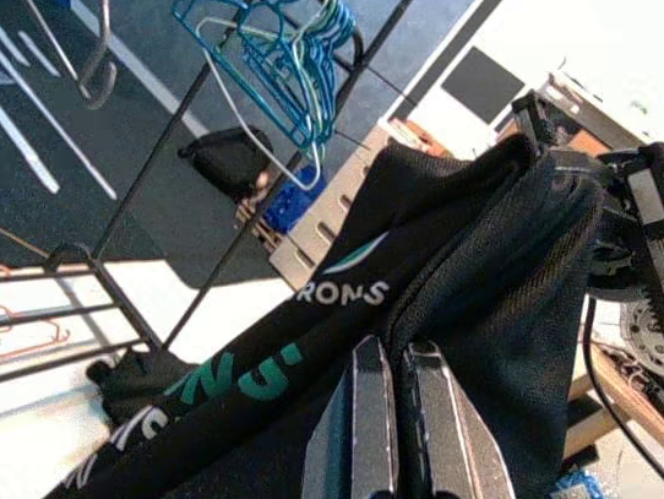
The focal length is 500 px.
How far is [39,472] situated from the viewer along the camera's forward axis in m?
0.90

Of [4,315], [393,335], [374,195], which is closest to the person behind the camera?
[393,335]

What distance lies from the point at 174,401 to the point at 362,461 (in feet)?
0.36

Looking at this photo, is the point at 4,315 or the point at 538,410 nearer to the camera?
the point at 538,410

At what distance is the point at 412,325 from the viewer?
0.10 m

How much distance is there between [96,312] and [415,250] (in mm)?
1189

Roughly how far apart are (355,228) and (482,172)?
0.157 feet

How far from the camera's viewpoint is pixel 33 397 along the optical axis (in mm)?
983

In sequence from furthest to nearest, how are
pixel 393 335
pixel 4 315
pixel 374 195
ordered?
pixel 4 315
pixel 374 195
pixel 393 335

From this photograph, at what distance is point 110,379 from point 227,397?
1009 millimetres

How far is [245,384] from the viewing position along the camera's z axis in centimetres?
14.3

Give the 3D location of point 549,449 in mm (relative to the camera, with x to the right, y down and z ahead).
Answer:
(61, 56, 138)

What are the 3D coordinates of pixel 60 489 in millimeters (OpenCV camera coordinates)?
(-100, 89, 188)

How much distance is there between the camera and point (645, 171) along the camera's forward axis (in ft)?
0.60

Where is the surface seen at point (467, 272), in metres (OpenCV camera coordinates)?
(0.032, 0.006, 0.118)

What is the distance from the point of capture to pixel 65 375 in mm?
1055

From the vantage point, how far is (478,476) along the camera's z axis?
69mm

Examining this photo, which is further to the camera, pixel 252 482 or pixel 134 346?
pixel 134 346

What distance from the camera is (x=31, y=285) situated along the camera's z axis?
1167 millimetres

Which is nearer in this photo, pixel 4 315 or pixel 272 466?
pixel 272 466

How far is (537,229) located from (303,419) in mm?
73

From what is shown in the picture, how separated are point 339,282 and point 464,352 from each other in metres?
0.04

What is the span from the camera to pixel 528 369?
0.12 metres
